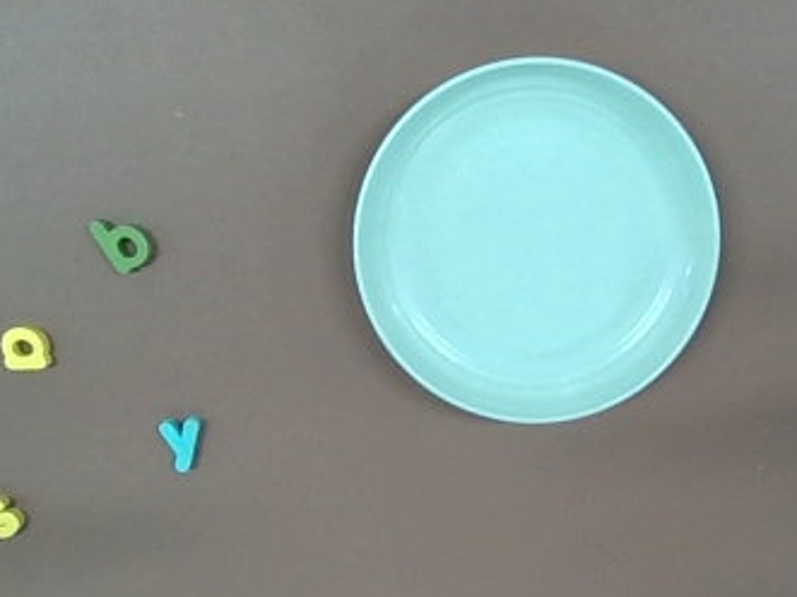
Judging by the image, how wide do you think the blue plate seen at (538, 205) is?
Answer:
19.8 cm wide.
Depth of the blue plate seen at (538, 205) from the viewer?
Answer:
Roughly 51.9 cm.
